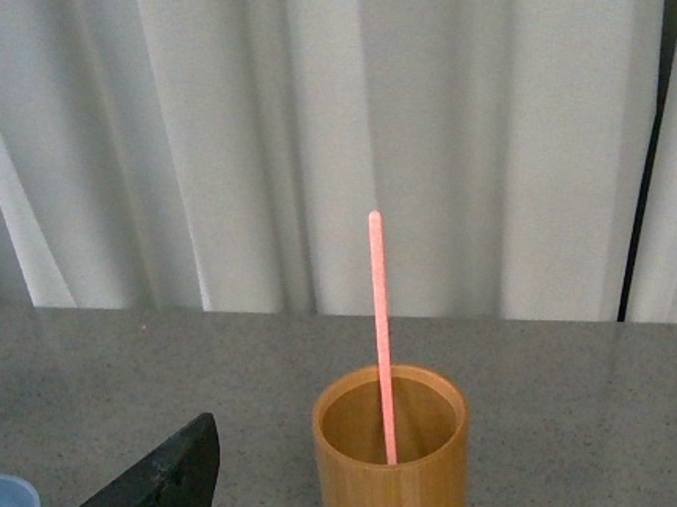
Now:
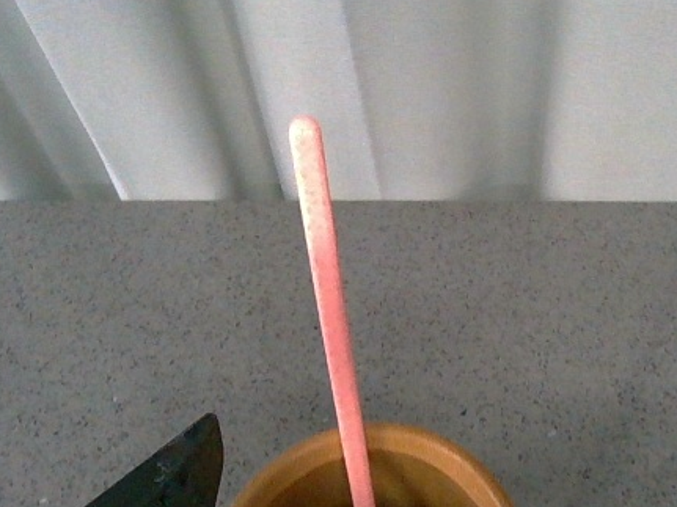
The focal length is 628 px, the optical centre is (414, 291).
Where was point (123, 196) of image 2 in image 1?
[207, 308]
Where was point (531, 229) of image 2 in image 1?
[492, 335]
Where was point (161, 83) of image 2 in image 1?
[251, 230]
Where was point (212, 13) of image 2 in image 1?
[289, 190]
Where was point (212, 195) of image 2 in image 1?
[270, 309]
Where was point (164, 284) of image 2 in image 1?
[238, 360]
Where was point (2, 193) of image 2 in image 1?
[119, 303]
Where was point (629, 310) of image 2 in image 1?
[555, 381]
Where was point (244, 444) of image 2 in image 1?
[295, 450]
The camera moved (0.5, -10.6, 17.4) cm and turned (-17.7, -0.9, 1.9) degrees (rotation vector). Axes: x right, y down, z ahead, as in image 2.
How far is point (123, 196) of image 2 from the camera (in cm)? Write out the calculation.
Same point in image 1: (207, 308)
Lens distortion: small
Without the rotation = (207, 308) rotated by (17.7, 0.9, -1.9) degrees = (208, 117)
Disparity in x = 208 - 123 = 85 px
Pixels from centre = 208 - 414 = -206 px
Depth = (focal length * move right - pixels from centre * move ahead) / disparity = (628 * 0.5 - (-206) * 17.4) / 85 = (314 - (-3584.4)) / 85 = 3898.4 / 85 = 45.9 cm
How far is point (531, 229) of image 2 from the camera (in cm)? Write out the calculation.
Same point in image 1: (492, 335)
Lens distortion: small
Without the rotation = (492, 335) rotated by (17.7, 0.9, -1.9) degrees = (503, 135)
Disparity in y = 135 - 229 = -94 px
Pixels from centre = 135 - 291 = -156 px
Depth = (focal length * move down - pixels from centre * move ahead) / disparity = (628 * (-10.6) - (-156) * 17.4) / (-94) = (-6656.8 - (-2714.4)) / (-94) = -3942.4 / (-94) = 41.9 cm
